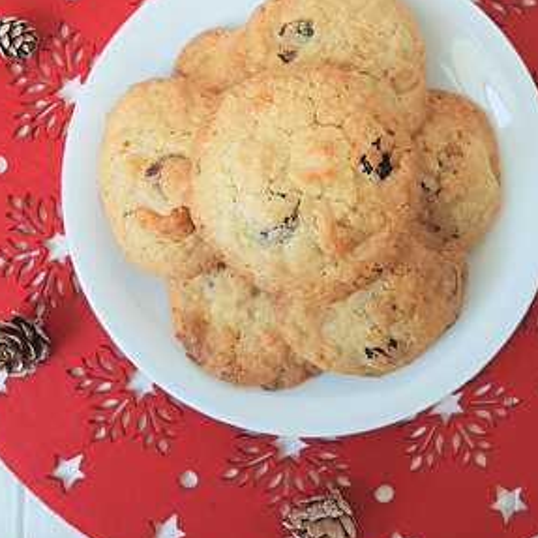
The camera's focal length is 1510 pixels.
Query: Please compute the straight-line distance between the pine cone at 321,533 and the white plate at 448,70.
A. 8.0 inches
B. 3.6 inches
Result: A
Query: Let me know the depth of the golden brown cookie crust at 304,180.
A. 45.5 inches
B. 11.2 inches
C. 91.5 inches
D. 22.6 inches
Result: D
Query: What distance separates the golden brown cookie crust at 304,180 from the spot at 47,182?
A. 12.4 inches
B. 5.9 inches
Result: B
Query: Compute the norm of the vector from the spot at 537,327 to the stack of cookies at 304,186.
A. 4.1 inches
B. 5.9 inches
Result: B
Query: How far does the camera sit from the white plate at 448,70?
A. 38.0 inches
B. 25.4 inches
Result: B
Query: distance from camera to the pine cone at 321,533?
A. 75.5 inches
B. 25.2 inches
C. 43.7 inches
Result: B
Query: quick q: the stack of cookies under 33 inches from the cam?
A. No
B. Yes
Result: B
